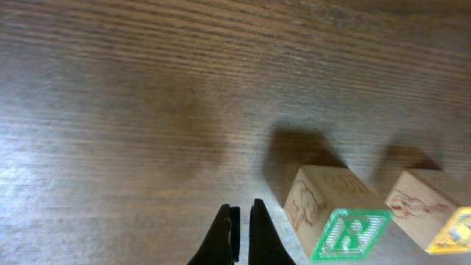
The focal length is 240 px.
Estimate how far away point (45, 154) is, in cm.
9.2
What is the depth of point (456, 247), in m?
0.118
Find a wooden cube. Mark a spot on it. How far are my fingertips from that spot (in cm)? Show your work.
Where the fingertips would meet: pixel (233, 217), depth ≈ 9.5 cm
Wooden cube: pixel (339, 214), depth ≈ 9.1 cm
Forward = object depth − fingertip depth = 9.1 − 9.5 = -0.4 cm
Right of the fingertips ≈ 4.1 cm
Down from the fingertips ≈ -0.3 cm
Total distance = √(forward² + right² + down²) = √((-0.4)² + 4.1² + (-0.3)²) = 4.1 cm
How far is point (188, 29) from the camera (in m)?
0.083
